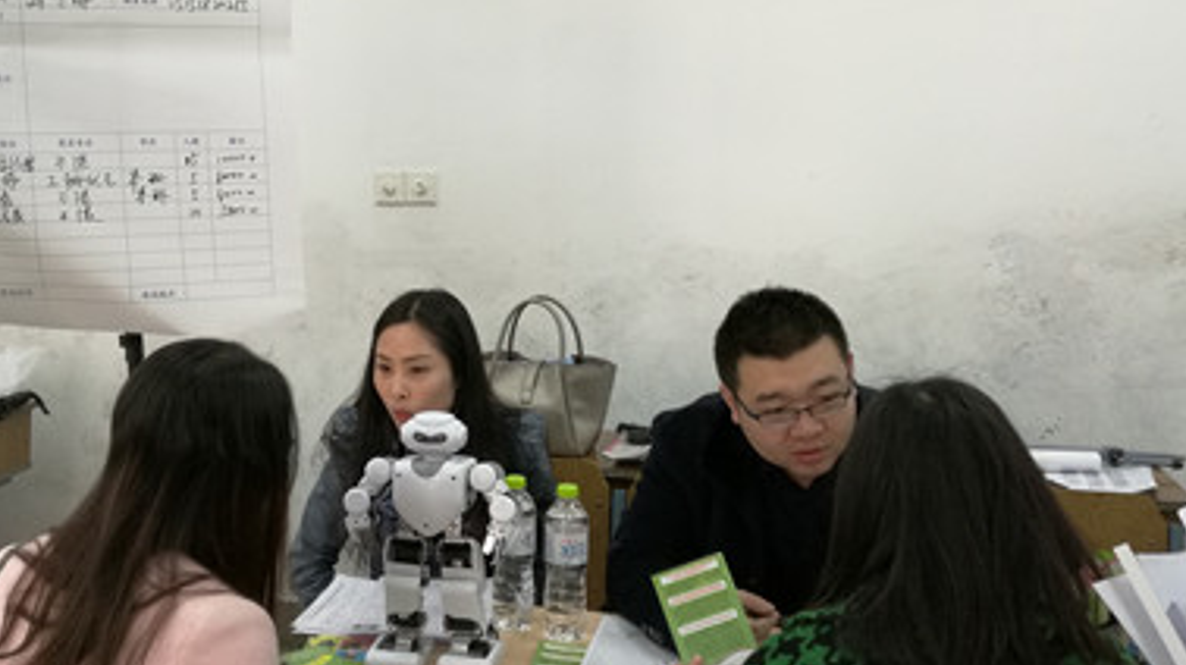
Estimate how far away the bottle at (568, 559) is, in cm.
188.3
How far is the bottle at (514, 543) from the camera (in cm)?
191.6
